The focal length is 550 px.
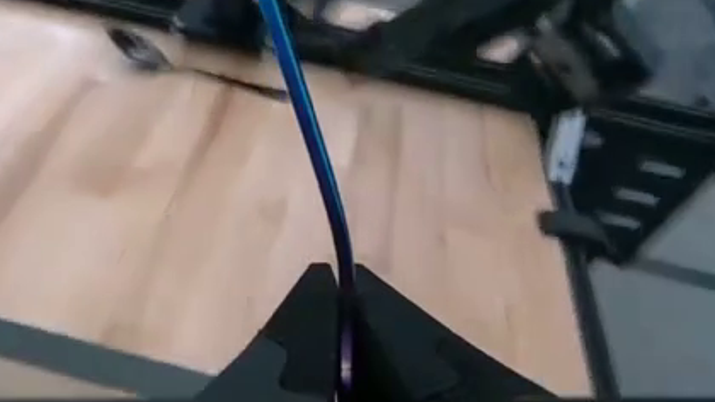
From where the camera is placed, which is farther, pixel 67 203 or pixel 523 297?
pixel 523 297

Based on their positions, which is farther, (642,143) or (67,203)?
(642,143)

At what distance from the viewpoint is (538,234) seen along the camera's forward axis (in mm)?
507

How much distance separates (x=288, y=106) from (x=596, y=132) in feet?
1.136

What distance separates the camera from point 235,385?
0.061 m

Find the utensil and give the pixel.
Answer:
(295, 75)

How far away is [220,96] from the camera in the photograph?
549 mm

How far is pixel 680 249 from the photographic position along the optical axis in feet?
6.148

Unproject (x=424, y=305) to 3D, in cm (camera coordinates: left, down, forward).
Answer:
(-4.9, 7.8, 42.2)

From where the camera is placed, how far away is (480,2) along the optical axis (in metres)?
0.204

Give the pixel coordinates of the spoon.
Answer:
(142, 48)

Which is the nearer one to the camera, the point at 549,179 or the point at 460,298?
the point at 460,298

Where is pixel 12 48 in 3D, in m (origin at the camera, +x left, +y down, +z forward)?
(0.357, -0.159, 0.530)

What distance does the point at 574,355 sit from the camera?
42.1 centimetres

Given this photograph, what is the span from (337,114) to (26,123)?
0.970ft

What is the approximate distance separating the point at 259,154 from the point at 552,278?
0.271 metres

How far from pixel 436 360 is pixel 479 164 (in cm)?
50.6

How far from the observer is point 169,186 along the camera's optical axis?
0.446 metres

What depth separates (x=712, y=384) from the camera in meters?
1.520
